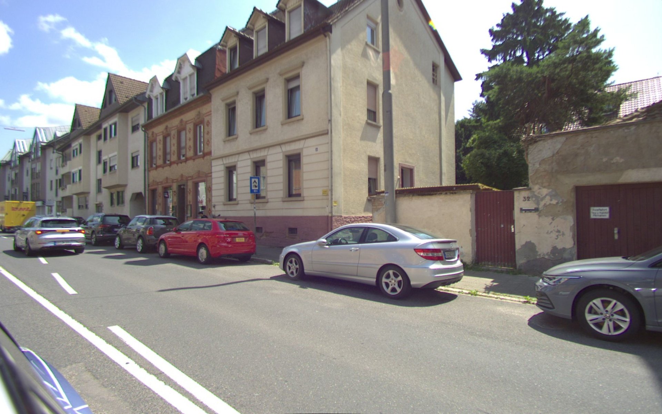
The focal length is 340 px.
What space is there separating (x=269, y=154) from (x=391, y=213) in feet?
23.2

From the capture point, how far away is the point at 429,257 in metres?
6.06

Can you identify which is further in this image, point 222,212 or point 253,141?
point 222,212

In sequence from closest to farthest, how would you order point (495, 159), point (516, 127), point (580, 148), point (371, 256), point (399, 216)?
1. point (371, 256)
2. point (580, 148)
3. point (399, 216)
4. point (495, 159)
5. point (516, 127)

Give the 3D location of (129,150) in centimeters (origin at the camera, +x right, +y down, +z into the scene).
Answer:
(-1586, -434, 2776)

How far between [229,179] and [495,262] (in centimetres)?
1331

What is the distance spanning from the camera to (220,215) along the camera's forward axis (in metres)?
18.2

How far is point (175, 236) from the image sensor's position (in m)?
11.7

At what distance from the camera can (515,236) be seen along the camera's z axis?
349 inches

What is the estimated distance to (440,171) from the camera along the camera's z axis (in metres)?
20.2

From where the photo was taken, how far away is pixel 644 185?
7.11 metres

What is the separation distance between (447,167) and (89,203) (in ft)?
115

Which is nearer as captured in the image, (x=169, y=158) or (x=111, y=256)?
(x=111, y=256)

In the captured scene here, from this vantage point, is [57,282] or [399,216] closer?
[57,282]

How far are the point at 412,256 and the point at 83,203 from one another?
136 ft

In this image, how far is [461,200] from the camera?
9458 mm

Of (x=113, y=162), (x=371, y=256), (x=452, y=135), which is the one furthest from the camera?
(x=113, y=162)

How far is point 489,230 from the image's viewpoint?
30.4ft

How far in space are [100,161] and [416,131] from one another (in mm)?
31321

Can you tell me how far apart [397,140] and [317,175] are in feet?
17.5

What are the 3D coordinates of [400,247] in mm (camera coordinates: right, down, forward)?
(1386, 750, 6386)

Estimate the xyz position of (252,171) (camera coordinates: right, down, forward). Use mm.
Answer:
(-3503, -1590, 16326)

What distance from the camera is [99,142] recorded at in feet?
111
